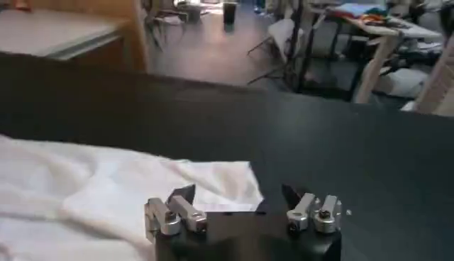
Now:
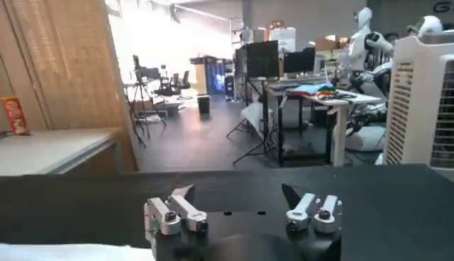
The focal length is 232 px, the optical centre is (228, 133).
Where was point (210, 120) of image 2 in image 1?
[233, 32]
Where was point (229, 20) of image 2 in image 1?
out of view
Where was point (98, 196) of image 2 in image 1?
[91, 88]
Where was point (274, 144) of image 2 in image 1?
[295, 70]
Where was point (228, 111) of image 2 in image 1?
[254, 25]
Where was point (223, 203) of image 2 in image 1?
[222, 119]
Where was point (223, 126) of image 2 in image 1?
[245, 41]
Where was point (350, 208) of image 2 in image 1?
[364, 152]
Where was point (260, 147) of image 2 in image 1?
[280, 71]
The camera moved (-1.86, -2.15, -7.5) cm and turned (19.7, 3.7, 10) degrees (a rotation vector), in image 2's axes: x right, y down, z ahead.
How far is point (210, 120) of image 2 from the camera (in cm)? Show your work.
Match in image 1: (233, 32)
Lens distortion: small
With the camera's turn undone = (233, 32) rotated by (-19.7, -3.7, -10) degrees = (209, 119)
Disparity in x = 209 − 210 = -1 px, too small to triangulate
Estimated depth ≈ 476.8 cm
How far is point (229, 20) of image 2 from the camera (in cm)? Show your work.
Match in image 1: out of view, so can't triangulate
Estimated depth ≈ 658.6 cm
